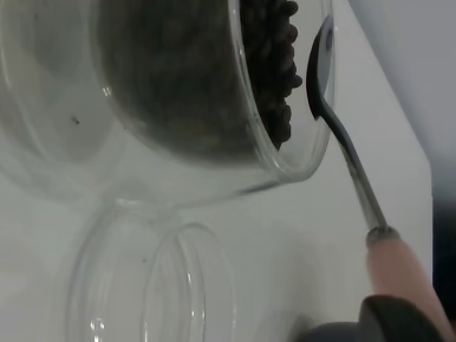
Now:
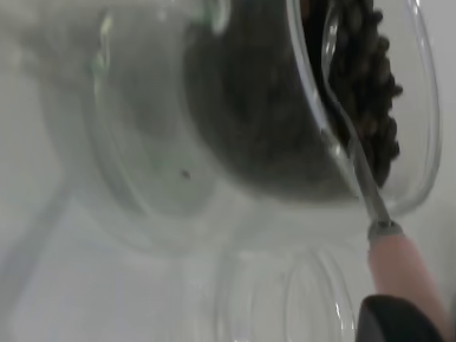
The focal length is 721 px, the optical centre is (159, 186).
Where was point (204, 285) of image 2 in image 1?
[74, 244]
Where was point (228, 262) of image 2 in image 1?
[101, 226]
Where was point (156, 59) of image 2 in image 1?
out of view
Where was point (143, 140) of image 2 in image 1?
[41, 70]
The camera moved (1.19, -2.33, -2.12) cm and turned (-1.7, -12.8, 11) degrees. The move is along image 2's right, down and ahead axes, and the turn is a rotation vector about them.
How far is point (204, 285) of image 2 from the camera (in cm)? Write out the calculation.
Match in image 1: (74, 244)
Lens distortion: small
With the camera's turn undone = (74, 244) rotated by (1.7, 12.8, -11) degrees = (245, 222)
Disparity in y = 222 - 285 = -63 px
Pixels from centre = 222 - 186 = 36 px
Depth = (focal length · move down - pixels from centre · move ahead) / disparity = (721 · (-2.33) - 36 · (-2.12)) / (-63) = (-1679.93 - (-76.32)) / (-63) = -1603.61 / (-63) = 25.5 cm
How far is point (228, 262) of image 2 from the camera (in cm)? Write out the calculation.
Match in image 1: (101, 226)
Lens distortion: small
With the camera's turn undone = (101, 226) rotated by (1.7, 12.8, -11) degrees = (269, 200)
Disparity in y = 200 - 262 = -62 px
Pixels from centre = 200 - 186 = 14 px
Depth = (focal length · move down - pixels from centre · move ahead) / disparity = (721 · (-2.33) - 14 · (-2.12)) / (-62) = (-1679.93 - (-29.68)) / (-62) = -1650.25 / (-62) = 26.6 cm
